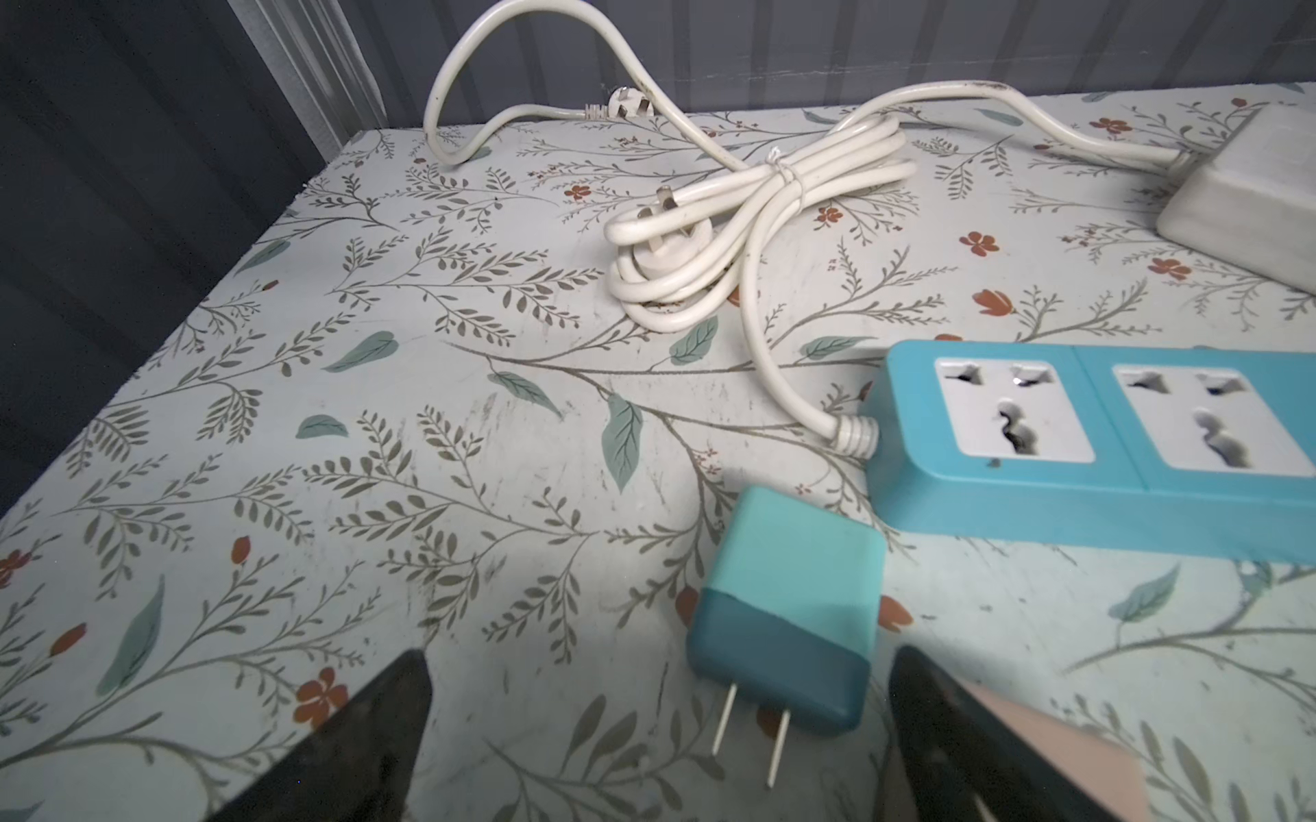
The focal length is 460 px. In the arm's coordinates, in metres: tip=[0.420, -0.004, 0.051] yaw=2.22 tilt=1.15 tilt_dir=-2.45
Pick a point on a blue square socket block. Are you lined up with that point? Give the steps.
Blue square socket block: pixel (783, 629)
Where the gripper would land if lowered vertically: (668, 710)
Gap right in the image ≈ 0.030 m
Gap up in the image ≈ 0.011 m
Image right, in the arm's axes = (cos(yaw), sin(yaw)) = (cos(2.22), sin(2.22)) = (-0.605, 0.797)
Image up, in the arm's axes = (-sin(yaw), cos(yaw)) = (-0.797, -0.605)
Move = gap right · image right + gap up · image up = 0.030 · (-0.605, 0.797) + 0.011 · (-0.797, -0.605) = (-0.027, 0.017) m
Goal = tip + move = (0.420, -0.004) + (-0.027, 0.017) = (0.393, 0.013) m
Distance to move = √((-0.027)² + 0.017²) = 0.032 m
Lined up (within 0.02 m)? 0.032 ≥ 0.02, so no
